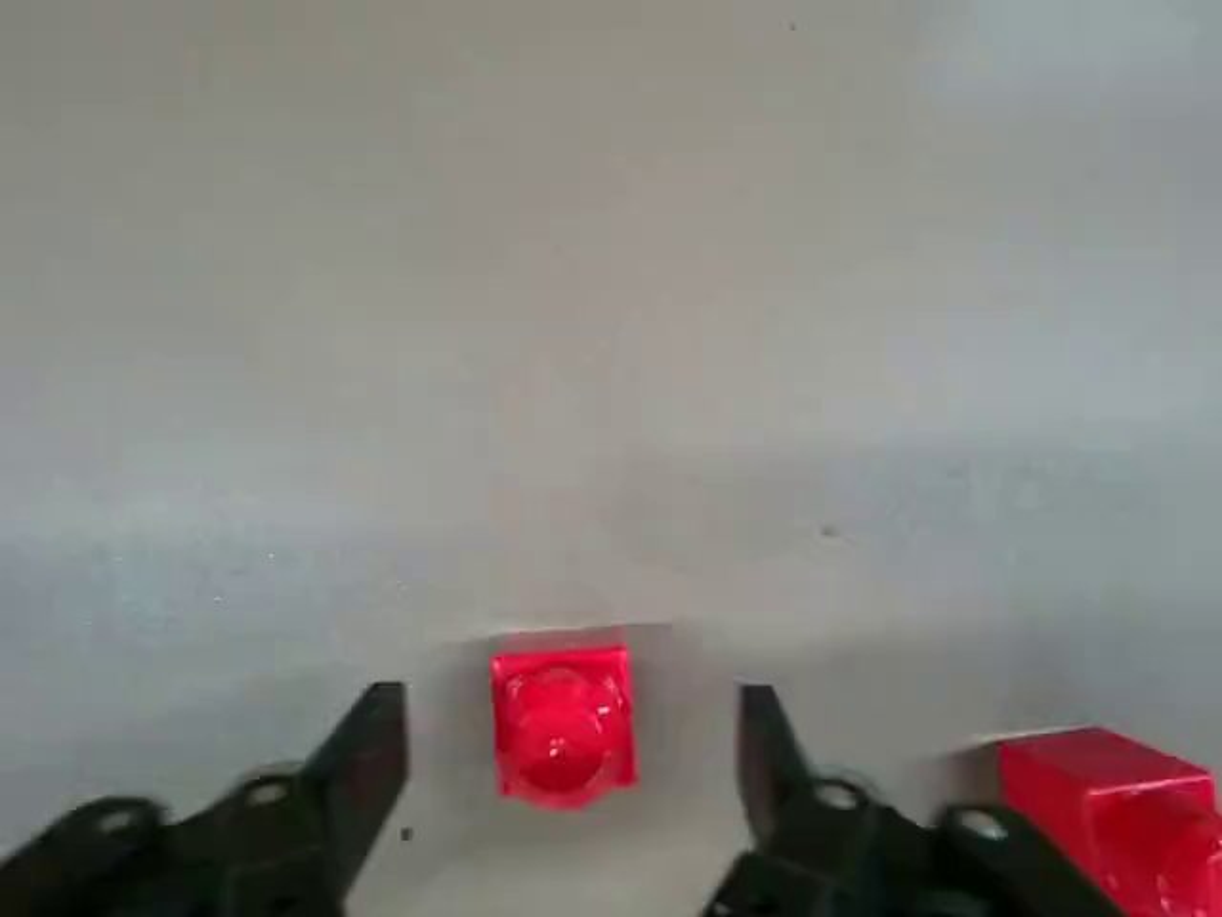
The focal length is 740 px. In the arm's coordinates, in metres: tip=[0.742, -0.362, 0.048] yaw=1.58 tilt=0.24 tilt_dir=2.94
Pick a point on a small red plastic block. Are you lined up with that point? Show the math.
Small red plastic block: at (562, 709)
Spot straight below the gripper: (575, 705)
Error right in the picture ≈ -0.003 m
Error up in the picture ≈ -0.001 m
Picture right, in the arm's axes = (cos(yaw), sin(yaw)) = (cos(1.58), sin(1.58)) = (-0.009, 1.000)
Picture up, in the arm's axes = (-sin(yaw), cos(yaw)) = (-1.000, -0.009)
Move = error right · picture right + error up · picture up = -0.003 · (-0.009, 1.000) + (-0.001) · (-1.000, -0.009) = (0.001, -0.003) m
Target = tip + move = (0.742, -0.362) + (0.001, -0.003) = (0.743, -0.365) m
Distance to move = √(0.001² + (-0.003)²) = 0.003 m
Lined up (within 0.02 m)? 0.003 < 0.02, so yes
